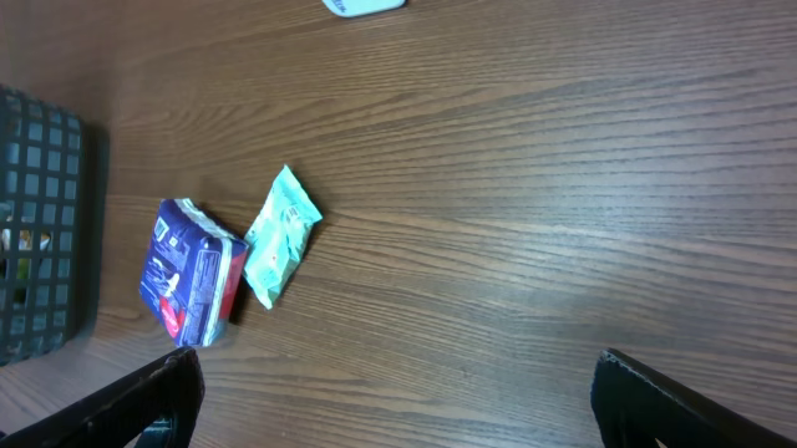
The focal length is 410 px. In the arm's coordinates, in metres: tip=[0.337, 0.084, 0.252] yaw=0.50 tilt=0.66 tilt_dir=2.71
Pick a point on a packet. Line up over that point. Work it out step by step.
Packet: pixel (278, 234)
Where the gripper would land: (530, 290)
Gap right in the image ≈ -0.247 m
Gap up in the image ≈ 0.049 m
Image right, in the arm's axes = (cos(yaw), sin(yaw)) = (cos(0.50), sin(0.50)) = (0.878, 0.479)
Image up, in the arm's axes = (-sin(yaw), cos(yaw)) = (-0.479, 0.878)
Move = gap right × image right + gap up × image up = -0.247 × (0.878, 0.479) + 0.049 × (-0.479, 0.878) = (-0.240, -0.075) m
New position = tip + move = (0.337, 0.084) + (-0.240, -0.075) = (0.097, 0.009) m
Length of the move = √((-0.240)² + (-0.075)²) = 0.251 m
Lined up to begin with (within 0.02 m)? 0.251 ≥ 0.02, so no
